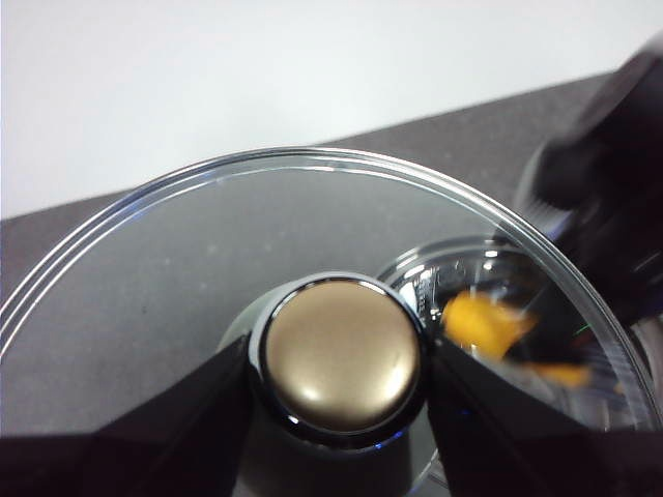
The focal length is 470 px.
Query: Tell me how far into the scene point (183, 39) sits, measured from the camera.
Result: 0.651 m from the camera.
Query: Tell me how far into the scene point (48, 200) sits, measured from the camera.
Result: 0.752 m from the camera.
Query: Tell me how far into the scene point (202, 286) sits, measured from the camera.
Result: 0.605 m from the camera.
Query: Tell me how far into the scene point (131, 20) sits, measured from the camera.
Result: 0.617 m from the camera.
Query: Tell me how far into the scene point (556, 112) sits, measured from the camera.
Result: 0.832 m from the camera.
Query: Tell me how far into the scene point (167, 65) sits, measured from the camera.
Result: 0.667 m from the camera.
